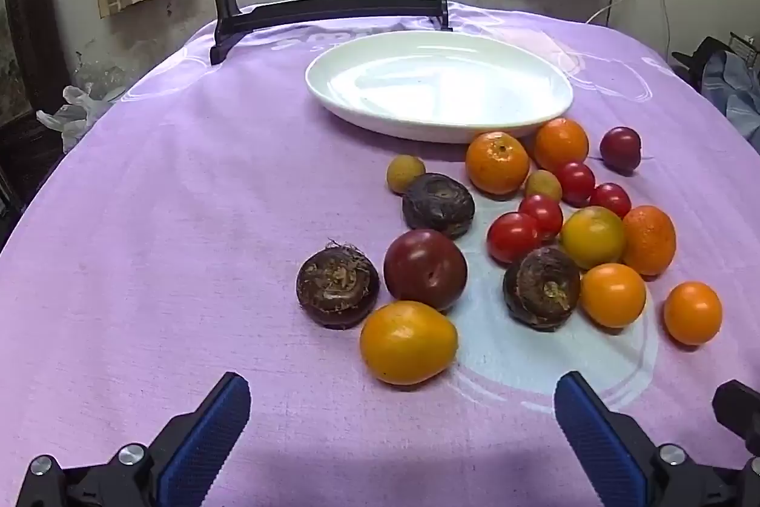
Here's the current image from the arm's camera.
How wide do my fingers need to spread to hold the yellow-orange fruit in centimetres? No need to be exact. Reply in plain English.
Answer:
It's about 4cm across.
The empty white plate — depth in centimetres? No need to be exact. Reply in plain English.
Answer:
That's 35cm.
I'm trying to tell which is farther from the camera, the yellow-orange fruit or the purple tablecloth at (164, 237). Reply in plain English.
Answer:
The purple tablecloth, by depth.
